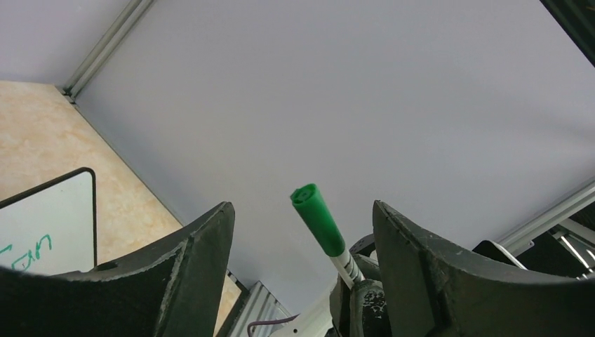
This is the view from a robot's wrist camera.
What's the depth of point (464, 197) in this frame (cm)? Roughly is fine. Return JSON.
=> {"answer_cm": 72}
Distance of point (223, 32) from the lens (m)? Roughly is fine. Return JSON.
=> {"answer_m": 0.73}
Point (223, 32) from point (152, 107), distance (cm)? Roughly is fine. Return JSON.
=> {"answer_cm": 27}
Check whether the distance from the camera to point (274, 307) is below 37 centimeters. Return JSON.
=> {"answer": false}
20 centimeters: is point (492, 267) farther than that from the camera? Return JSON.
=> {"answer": false}
